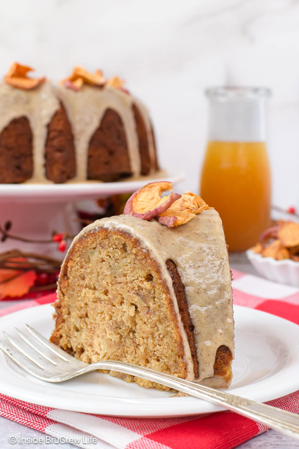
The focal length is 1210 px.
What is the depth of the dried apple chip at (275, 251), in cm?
101.9
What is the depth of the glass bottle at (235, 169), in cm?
110.3
